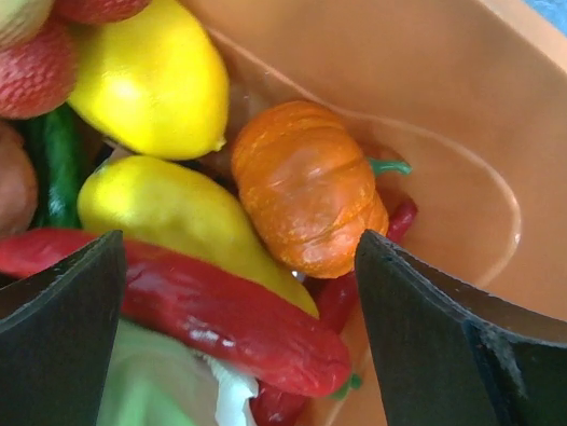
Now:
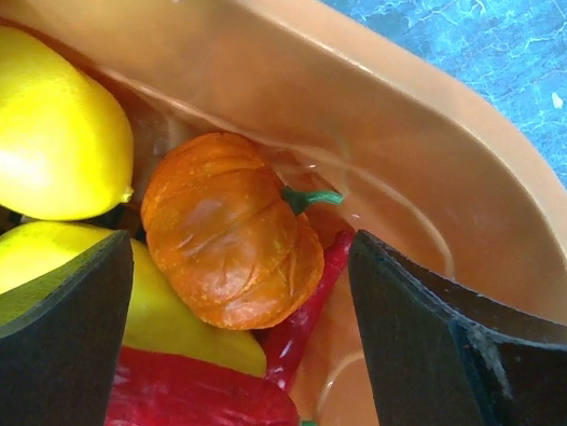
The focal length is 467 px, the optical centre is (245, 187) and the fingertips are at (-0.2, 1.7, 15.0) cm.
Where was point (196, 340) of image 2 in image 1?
[270, 274]
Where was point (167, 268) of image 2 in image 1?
[258, 205]
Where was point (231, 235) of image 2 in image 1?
[323, 179]
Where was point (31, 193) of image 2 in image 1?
[144, 127]
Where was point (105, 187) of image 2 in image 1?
[204, 132]
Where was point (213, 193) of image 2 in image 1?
[312, 141]
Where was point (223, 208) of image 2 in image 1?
[320, 155]
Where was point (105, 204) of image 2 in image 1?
[200, 149]
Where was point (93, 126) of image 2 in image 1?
[208, 74]
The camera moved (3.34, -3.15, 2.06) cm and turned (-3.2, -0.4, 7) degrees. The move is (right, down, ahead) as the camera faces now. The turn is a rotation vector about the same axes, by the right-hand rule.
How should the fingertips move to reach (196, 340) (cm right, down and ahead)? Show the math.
Same point in image 1: (270, 274)
Lens distortion: small
Corrected for the turn = (270, 274) rotated by (3.2, 0.4, -7) degrees = (282, 244)
Parallax in y = 244 - 340 = -96 px
Pixels from centre = 244 - 187 = 57 px
Depth = (focal length × move down - pixels from centre × move ahead) / parallax = (467 × (-3.15) - 57 × 2.06) / (-96) = (-1471.05 - 117.42) / (-96) = -1588.47 / (-96) = 16.5 cm
Right of the camera = (x - centre x) × depth / focal length = (196 - 245) × 16.5 / 467 = -1.7 cm
Down from the camera = (y - centre y) × depth / focal length = (340 - 187) × 16.5 / 467 = 5.4 cm
From the fingertips = (right, down, depth) - fingertips = (-1.7, 5.4, 16.5) - (-0.2, 1.7, 15.0) = (-1.5, 3.7, 1.5) cm
Between the fingers? no
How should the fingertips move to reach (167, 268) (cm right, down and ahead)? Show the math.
Same point in image 1: (258, 205)
Lens distortion: small
Corrected for the turn = (258, 205) rotated by (3.2, 0.4, -7) degrees = (262, 177)
Parallax in x = 262 - 167 = 95 px
Pixels from centre = 262 - 245 = 17 px
Depth = (focal length × move right - pixels from centre × move ahead) / parallax = (467 × 3.34 - 17 × 2.06) / 95 = (1559.78 - 35.02) / 95 = 1524.76 / 95 = 16.1 cm
Right of the camera = (x - centre x) × depth / focal length = (167 - 245) × 16.1 / 467 = -2.7 cm
Down from the camera = (y - centre y) × depth / focal length = (268 - 187) × 16.1 / 467 = 2.8 cm
From the fingertips = (right, down, depth) - fingertips = (-2.7, 2.8, 16.1) - (-0.2, 1.7, 15.0) = (-2.5, 1.1, 1.1) cm
Between the fingers? maybe
